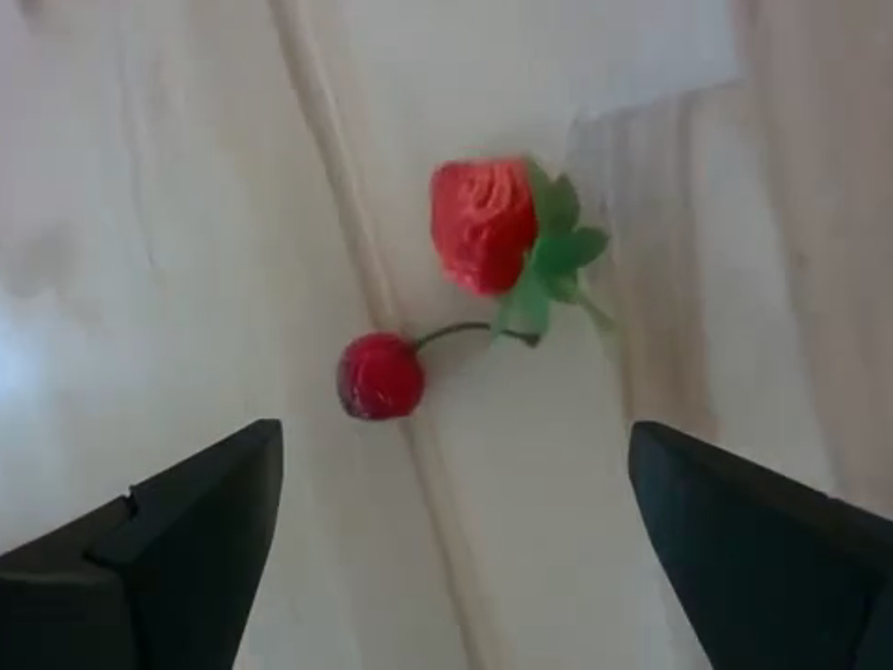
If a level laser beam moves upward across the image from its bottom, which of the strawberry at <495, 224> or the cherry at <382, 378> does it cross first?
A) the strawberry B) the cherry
B
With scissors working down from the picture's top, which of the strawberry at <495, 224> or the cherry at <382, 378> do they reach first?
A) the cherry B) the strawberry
B
